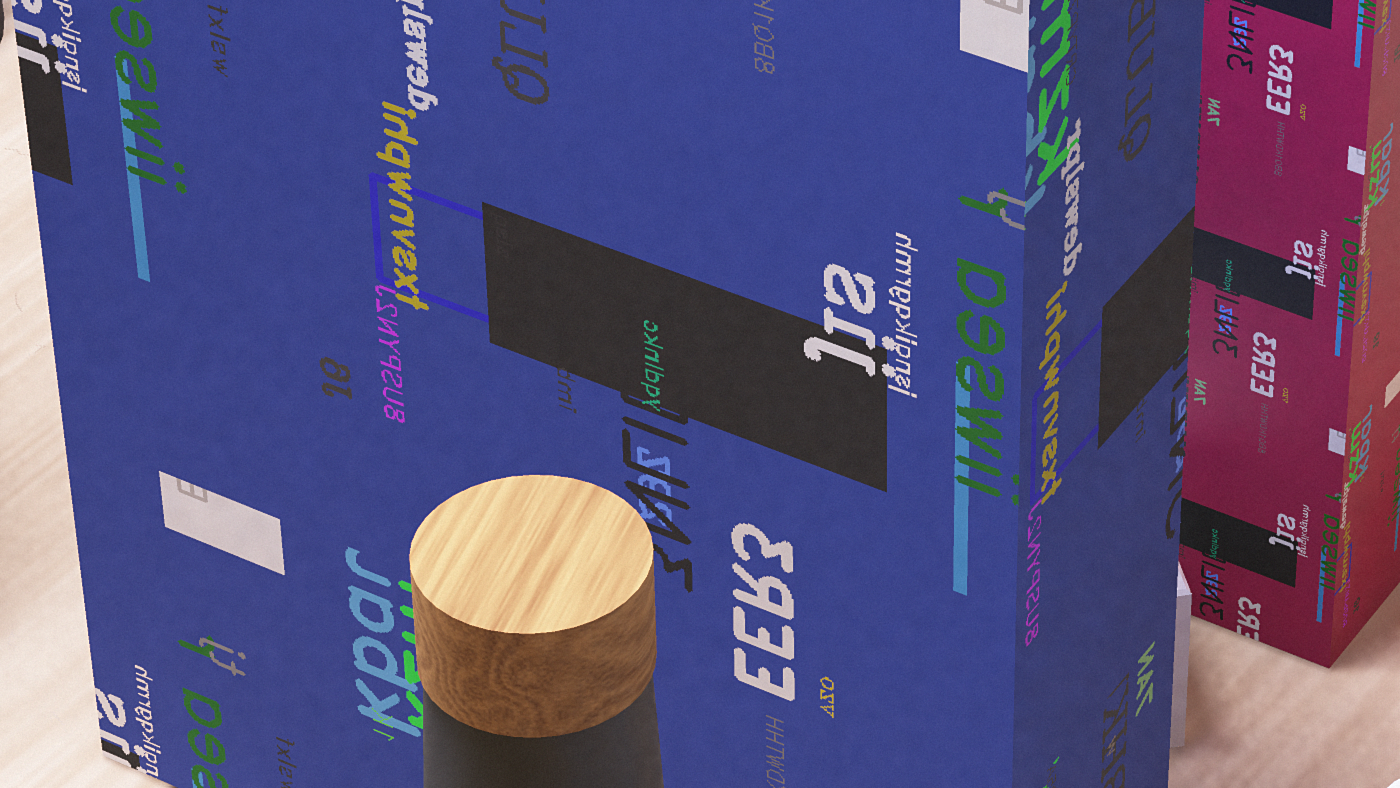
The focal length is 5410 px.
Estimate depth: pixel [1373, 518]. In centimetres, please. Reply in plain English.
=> I'd estimate 98 cm.
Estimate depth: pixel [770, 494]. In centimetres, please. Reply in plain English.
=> I'd estimate 84 cm.
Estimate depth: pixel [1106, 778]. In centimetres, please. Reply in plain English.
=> I'd estimate 88 cm.
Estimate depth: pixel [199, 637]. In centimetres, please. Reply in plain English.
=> I'd estimate 94 cm.
